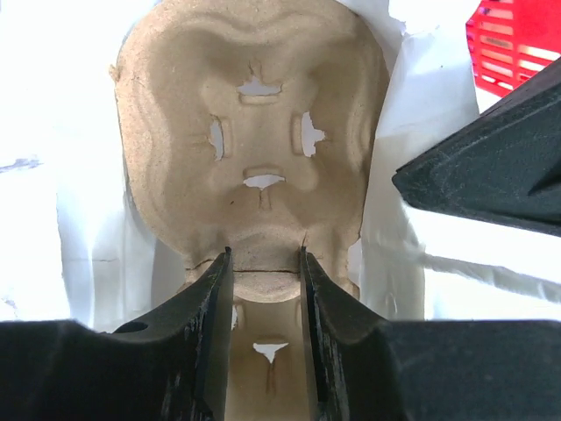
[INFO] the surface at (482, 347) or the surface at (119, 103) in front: The surface at (482, 347).
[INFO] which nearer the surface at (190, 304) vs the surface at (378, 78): The surface at (190, 304).
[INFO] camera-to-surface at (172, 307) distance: 86 mm.
